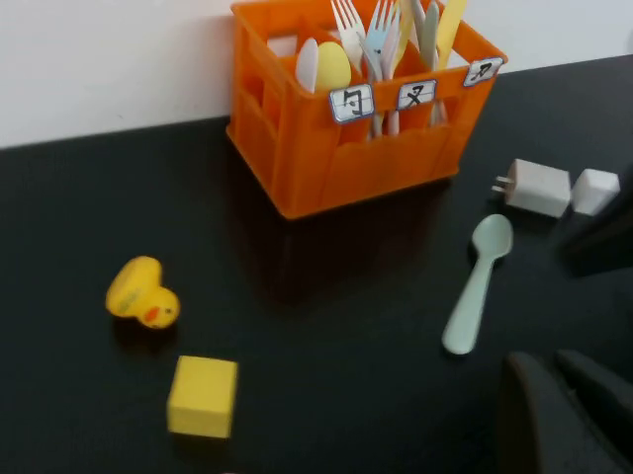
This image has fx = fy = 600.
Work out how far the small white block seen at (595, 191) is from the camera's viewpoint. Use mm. 612 mm
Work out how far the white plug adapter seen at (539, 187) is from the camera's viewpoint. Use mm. 609 mm
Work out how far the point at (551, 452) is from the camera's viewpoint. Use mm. 77 mm
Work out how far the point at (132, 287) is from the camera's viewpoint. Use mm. 429 mm
